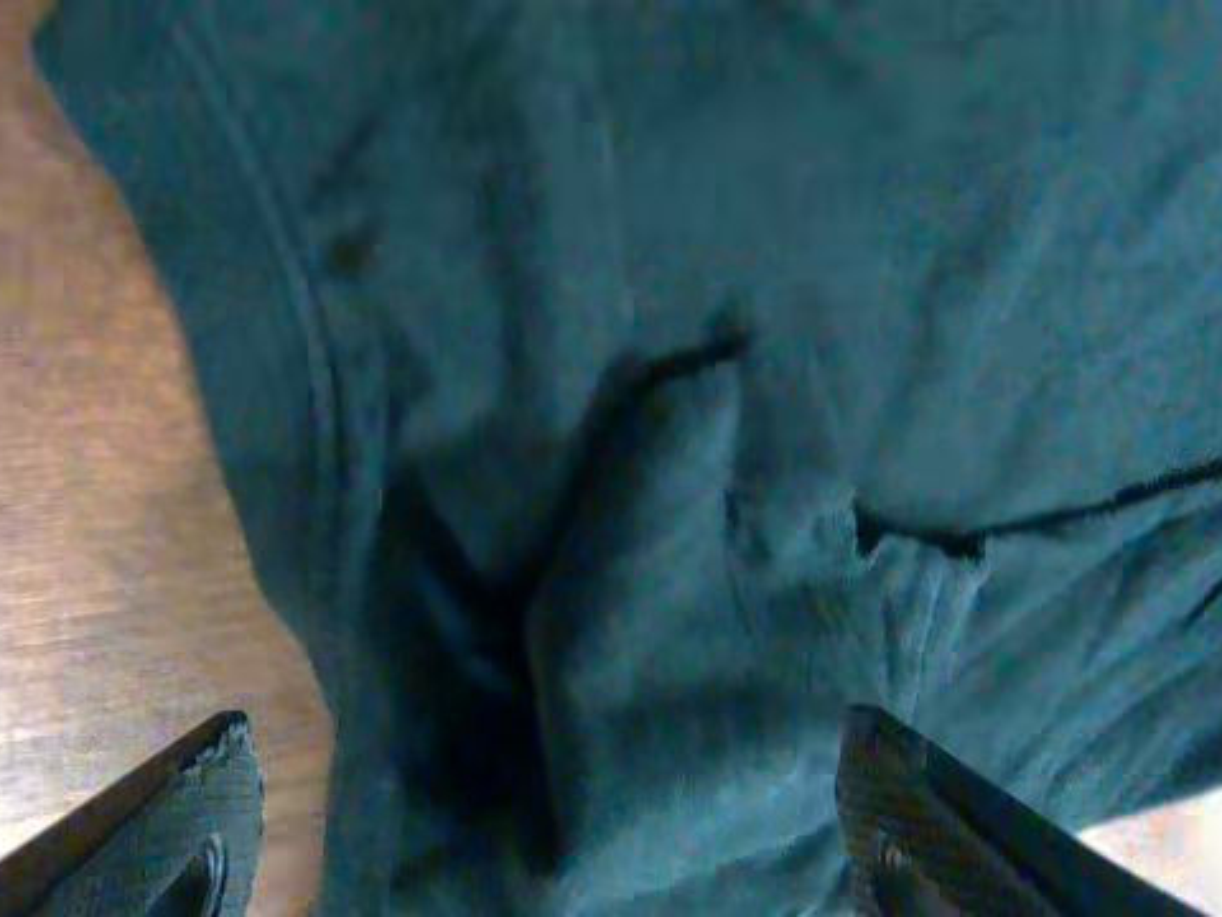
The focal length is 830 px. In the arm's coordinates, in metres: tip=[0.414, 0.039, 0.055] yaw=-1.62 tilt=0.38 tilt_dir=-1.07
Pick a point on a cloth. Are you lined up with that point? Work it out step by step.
Cloth: pixel (775, 332)
Going straight down, the gripper lands at: (436, 549)
Offset right in the picture ≈ 0.071 m
Offset up in the picture ≈ 0.040 m
Picture right, in the arm's axes = (cos(yaw), sin(yaw)) = (cos(-1.62), sin(-1.62)) = (-0.049, -0.999)
Picture up, in the arm's axes = (-sin(yaw), cos(yaw)) = (0.999, -0.049)
Move = offset right × picture right + offset up × picture up = 0.071 × (-0.049, -0.999) + 0.040 × (0.999, -0.049) = (0.036, -0.073) m
Goal = tip + move = (0.414, 0.039) + (0.036, -0.073) = (0.450, -0.034) m
Length of the move = √(0.036² + (-0.073)²) = 0.081 m
Lined up (within 0.02 m)? 0.081 ≥ 0.02, so no
